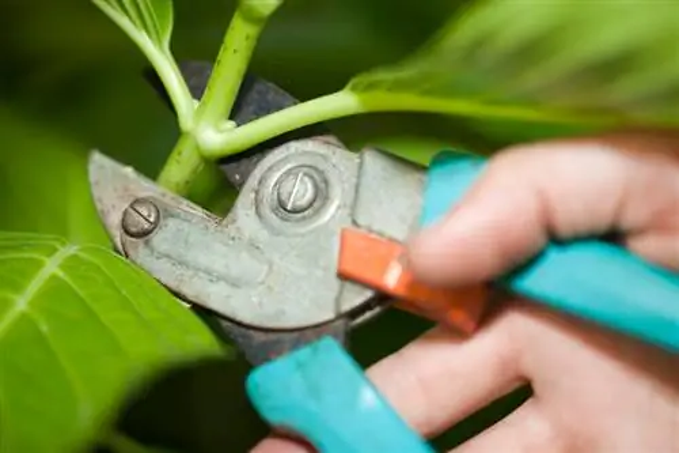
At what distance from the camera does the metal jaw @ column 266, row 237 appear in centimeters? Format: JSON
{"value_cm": 46}

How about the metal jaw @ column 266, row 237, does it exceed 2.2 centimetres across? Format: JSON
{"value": true}

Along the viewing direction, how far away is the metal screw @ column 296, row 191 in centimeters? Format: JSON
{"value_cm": 46}

